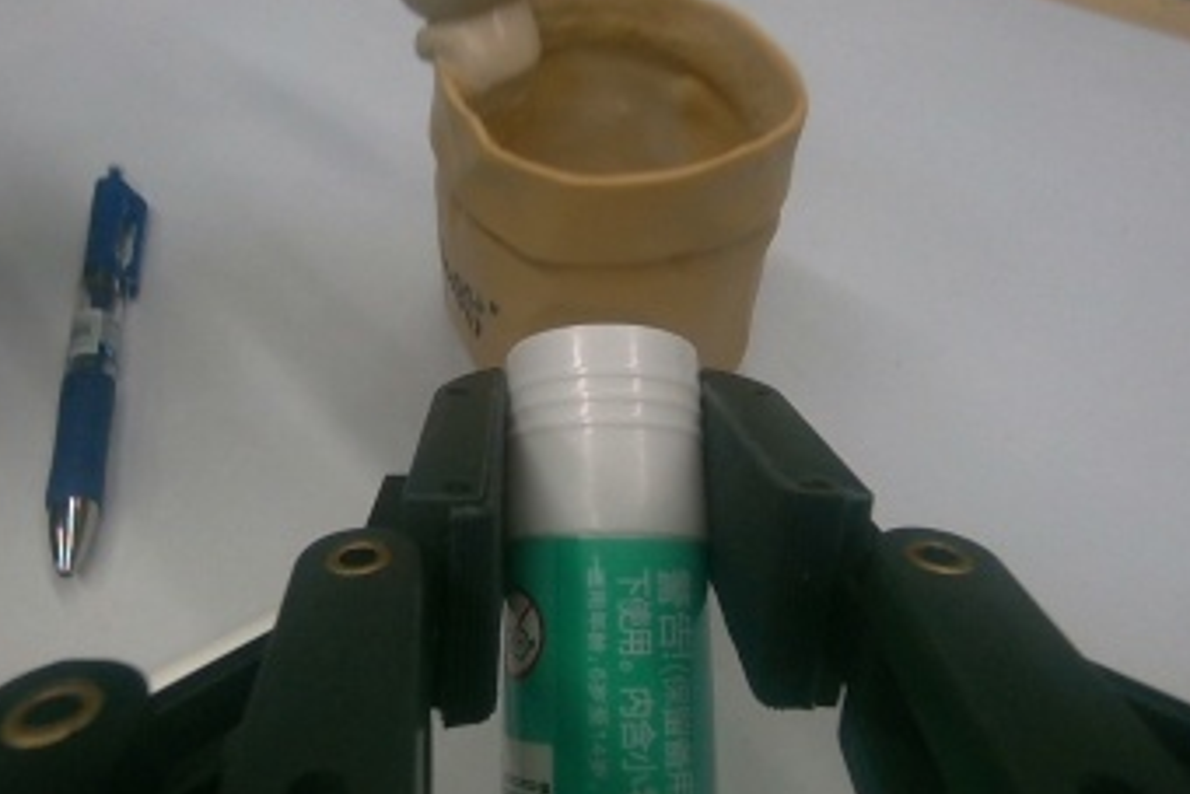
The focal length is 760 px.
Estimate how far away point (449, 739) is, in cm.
13.4
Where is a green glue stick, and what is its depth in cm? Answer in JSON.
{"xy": [607, 687], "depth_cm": 8.1}
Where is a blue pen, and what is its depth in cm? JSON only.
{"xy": [117, 208], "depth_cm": 23.2}
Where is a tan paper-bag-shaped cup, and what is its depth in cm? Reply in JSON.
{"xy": [558, 222], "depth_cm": 13.0}
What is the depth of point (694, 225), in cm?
13.3
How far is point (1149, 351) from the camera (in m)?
0.20
